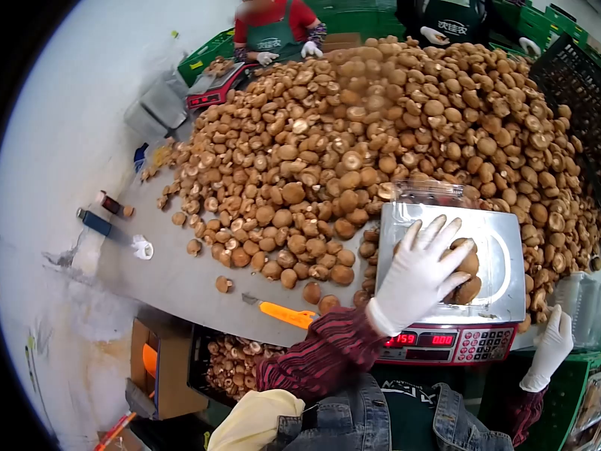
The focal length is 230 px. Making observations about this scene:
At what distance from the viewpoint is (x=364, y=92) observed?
0.524m

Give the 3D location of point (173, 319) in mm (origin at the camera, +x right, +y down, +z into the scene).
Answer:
(-891, 608, 1302)

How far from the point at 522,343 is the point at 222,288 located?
737 millimetres

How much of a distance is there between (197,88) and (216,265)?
925 millimetres

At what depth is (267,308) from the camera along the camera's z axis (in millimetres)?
484

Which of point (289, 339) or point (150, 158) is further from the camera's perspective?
point (150, 158)

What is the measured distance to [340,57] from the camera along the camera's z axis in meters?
0.510

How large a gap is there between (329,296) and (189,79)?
176.9 cm

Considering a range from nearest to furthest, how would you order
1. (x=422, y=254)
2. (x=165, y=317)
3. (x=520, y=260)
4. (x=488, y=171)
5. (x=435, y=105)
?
(x=422, y=254) < (x=520, y=260) < (x=488, y=171) < (x=435, y=105) < (x=165, y=317)

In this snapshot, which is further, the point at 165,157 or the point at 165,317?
the point at 165,317

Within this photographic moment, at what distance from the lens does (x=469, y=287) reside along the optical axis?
10.57 inches

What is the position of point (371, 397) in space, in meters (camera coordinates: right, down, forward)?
(0.080, 0.222, 0.225)

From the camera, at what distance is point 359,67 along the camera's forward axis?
0.467 meters

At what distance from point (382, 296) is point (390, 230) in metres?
0.127

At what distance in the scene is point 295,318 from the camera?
459 mm

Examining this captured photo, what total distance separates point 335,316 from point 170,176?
3.069 ft

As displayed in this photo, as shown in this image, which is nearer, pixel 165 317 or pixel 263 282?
pixel 263 282

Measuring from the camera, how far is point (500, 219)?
32.2 centimetres

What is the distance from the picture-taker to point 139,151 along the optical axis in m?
1.040

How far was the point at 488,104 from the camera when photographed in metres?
0.352

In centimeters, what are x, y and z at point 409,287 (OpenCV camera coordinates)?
(12.1, 7.0, 23.2)

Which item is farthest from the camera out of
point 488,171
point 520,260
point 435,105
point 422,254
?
point 435,105

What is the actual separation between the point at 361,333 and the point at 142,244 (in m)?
0.853
